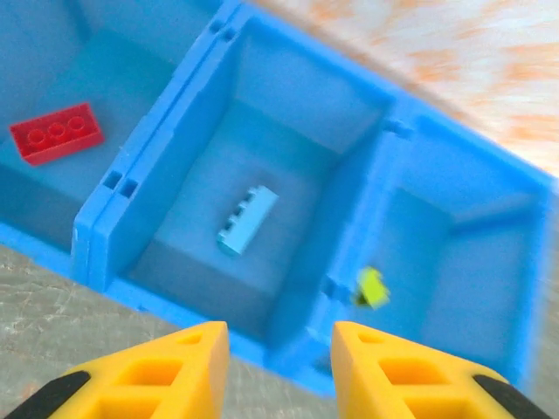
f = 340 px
If the light blue lego at [247, 219] had to go to where the lime green lego at [372, 287] is, what would the move be in the camera's left/right, up/down and forward/back directions? Report lengths in mm.
Answer: 112 mm to the right, 62 mm down, 12 mm forward.
If the gripper heads right from where it is now, is it moving toward the red lego at [57, 133]? Yes or no?
Answer: No.
In image coordinates, must the lime green lego at [372, 287] move up or down to reach the red lego at [57, 133]?
Answer: Up.
moving the gripper 100 mm forward: do the fingertips end up past the red lego at [57, 133]? Yes or no?
Answer: No.
